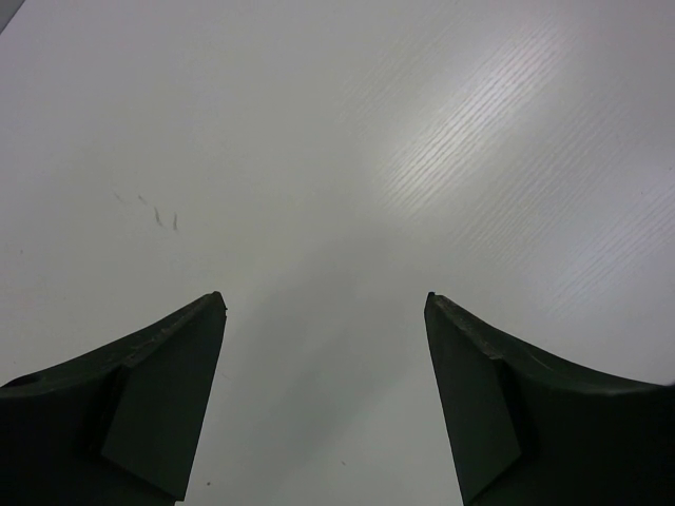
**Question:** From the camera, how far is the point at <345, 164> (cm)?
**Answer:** Around 34.4 centimetres

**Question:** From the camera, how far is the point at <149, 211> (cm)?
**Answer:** Around 36.4 centimetres

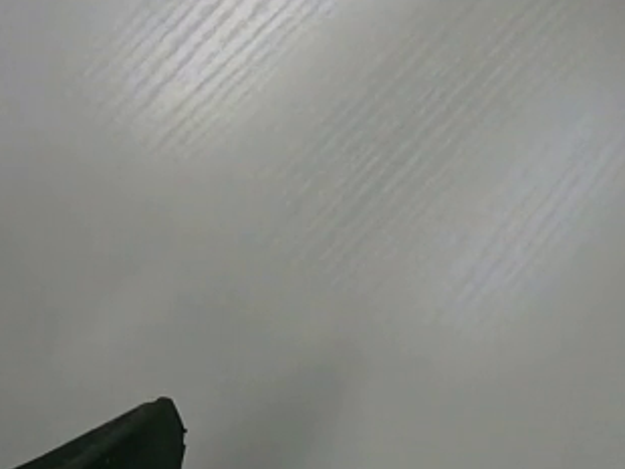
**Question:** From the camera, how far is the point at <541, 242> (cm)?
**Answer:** Around 28.1 centimetres

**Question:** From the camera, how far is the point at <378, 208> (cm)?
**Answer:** Around 26.3 centimetres

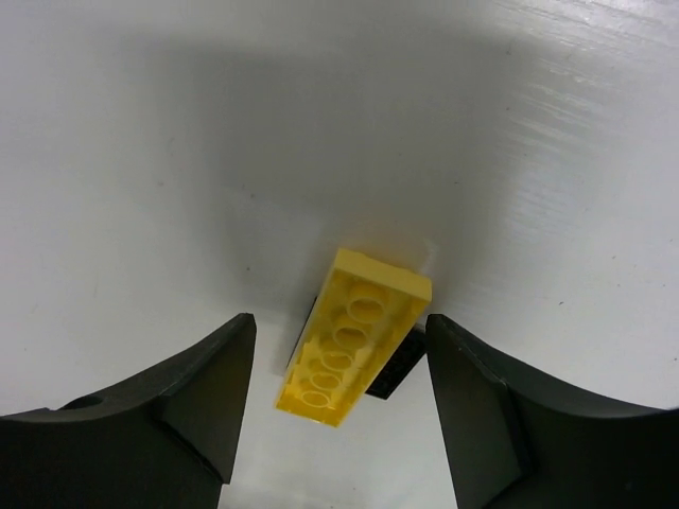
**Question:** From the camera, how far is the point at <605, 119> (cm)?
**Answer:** Around 9.7 centimetres

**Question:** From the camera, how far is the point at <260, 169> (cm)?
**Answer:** Around 12.1 centimetres

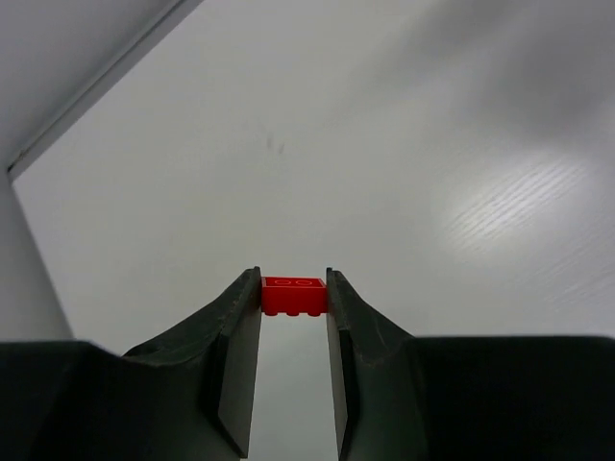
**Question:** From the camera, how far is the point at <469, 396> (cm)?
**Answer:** Around 3.1 centimetres

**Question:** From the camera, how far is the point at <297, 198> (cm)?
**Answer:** Around 39.7 centimetres

